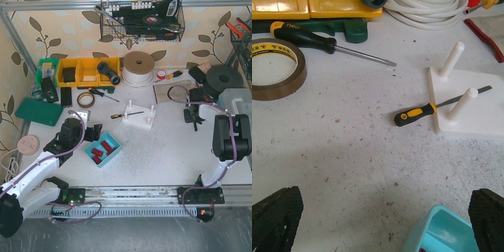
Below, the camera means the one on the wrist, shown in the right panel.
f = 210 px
In the wrist-mounted camera's frame, is an up or a down shift needed to point at the black screwdriver @ (320, 42)?
up
In the wrist-mounted camera's frame, is an up or a down shift needed to point at the tape roll @ (265, 68)?
up
What's the lateral misalignment of the tape roll @ (265, 68) relative to the jaws? Roughly is fine.
left: 17 cm
In the direction the gripper is pointing, how far off is the small yellow-and-black screwdriver @ (417, 112)? Roughly is fine.
18 cm
How far across, left or right, is the small yellow-and-black screwdriver @ (417, 112) from the jaws? Roughly is fine.
right: 4 cm
Left or right: which way must the jaws travel to line up with the black screwdriver @ (320, 42)?
left
I need the approach-axis distance from the fingertips to the black screwdriver @ (320, 42). Roughly is fine.
26 cm
